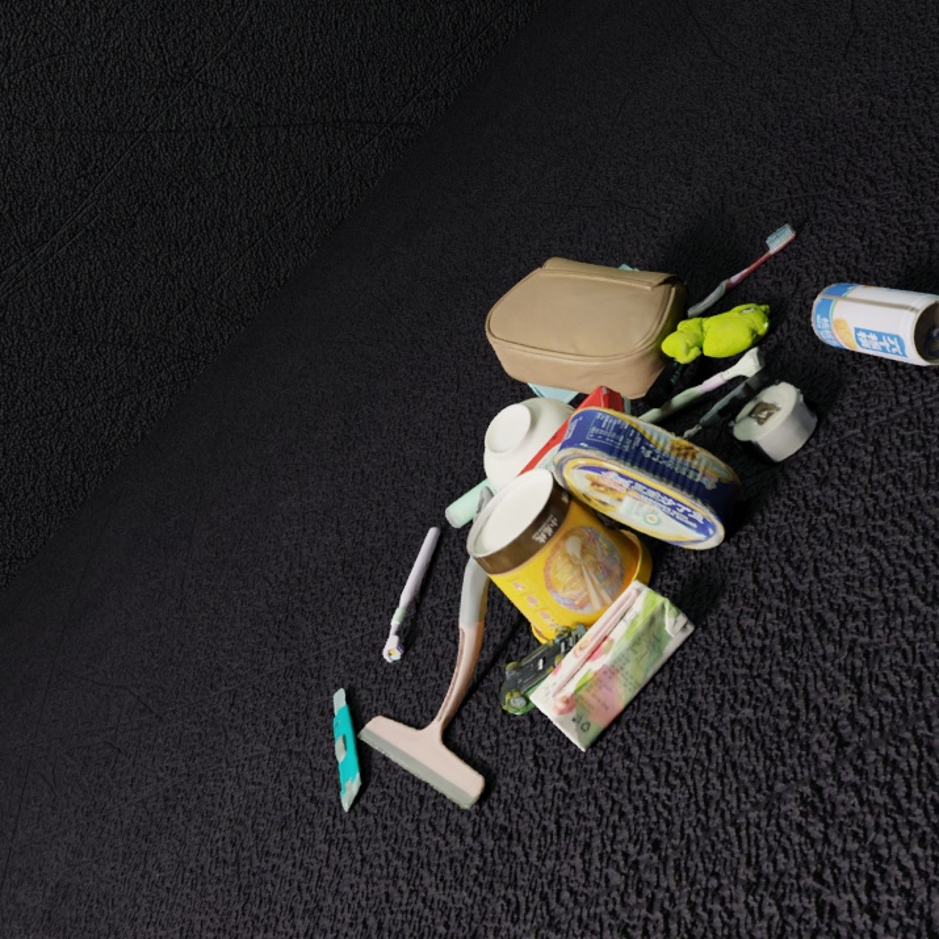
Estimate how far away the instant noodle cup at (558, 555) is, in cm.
98.3
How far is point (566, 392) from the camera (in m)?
1.319
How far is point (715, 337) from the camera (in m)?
1.123
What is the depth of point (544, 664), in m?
0.924
